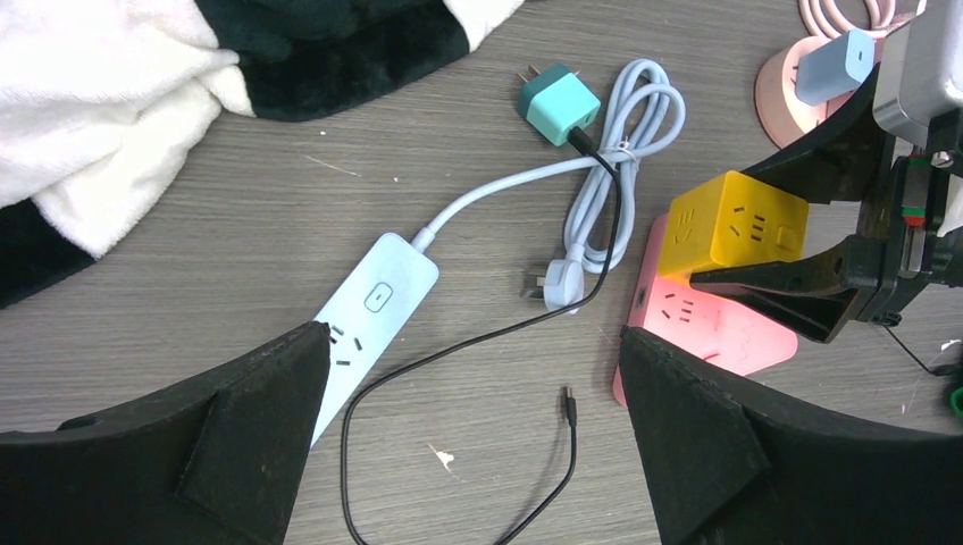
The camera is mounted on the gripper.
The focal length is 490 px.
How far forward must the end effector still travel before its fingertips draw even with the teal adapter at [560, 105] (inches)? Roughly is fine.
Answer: 9 in
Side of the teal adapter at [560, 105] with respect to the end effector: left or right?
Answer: Right
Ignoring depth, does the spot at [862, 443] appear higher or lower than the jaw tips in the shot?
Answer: Lower
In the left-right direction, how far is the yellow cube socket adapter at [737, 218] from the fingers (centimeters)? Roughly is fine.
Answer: 15 cm right
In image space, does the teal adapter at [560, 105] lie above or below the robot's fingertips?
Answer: Above
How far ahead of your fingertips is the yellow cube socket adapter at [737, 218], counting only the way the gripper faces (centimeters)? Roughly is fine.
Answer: 13 cm
